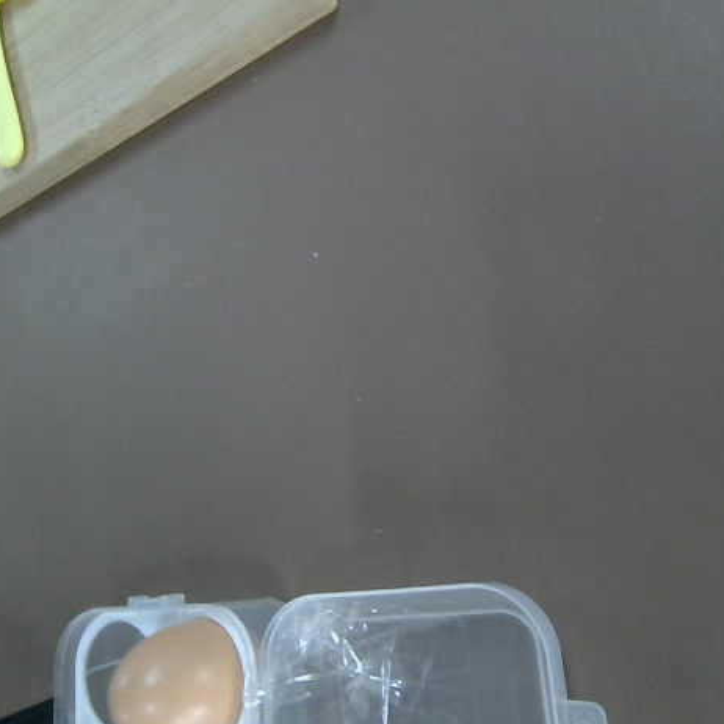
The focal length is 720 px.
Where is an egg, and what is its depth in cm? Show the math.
Location: (174, 698)
Edges: (110, 713), (242, 669)
Apparent span = √((242 − 110)² + (713 − 669)²) = 139 px
Real span ≈ 4.4 cm
Distance = focal length × real span / apparent span = 720 × 4.4 / 139 = 22.8 cm
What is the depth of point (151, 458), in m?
0.336
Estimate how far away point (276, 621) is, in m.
0.255
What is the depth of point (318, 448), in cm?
29.1
